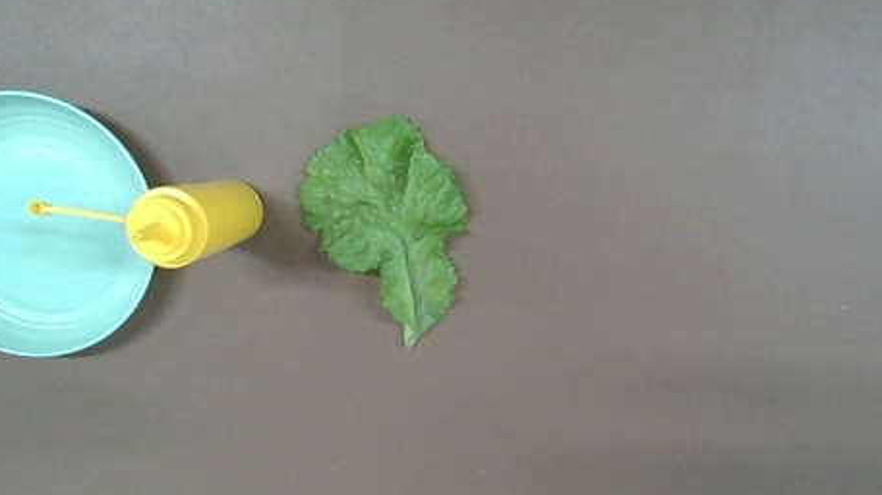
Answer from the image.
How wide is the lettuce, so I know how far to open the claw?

14.6 centimeters

